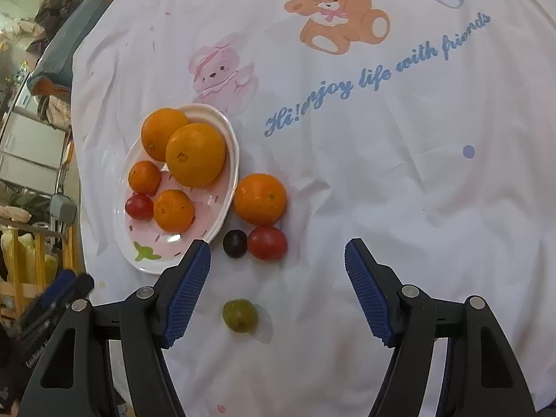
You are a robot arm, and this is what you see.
<question>For my lab report, what is the width of the red tomato @ (266, 241)?
A: 5.8 cm B: 10.3 cm C: 1.8 cm D: 3.2 cm</question>
<answer>D</answer>
<question>What's the length of the vector from the red tomato @ (266, 241) to the white cloth @ (379, 165)?
A: 10.5 cm B: 21.5 cm C: 43.9 cm D: 5.2 cm</question>
<answer>A</answer>
<question>From the camera, how far is the white plate?
A: 12.7 cm B: 24.4 cm</question>
<answer>B</answer>
<question>What depth does the camera see the red tomato @ (266, 241) at?
A: 38.8 cm B: 80.7 cm C: 18.6 cm D: 9.0 cm</question>
<answer>C</answer>
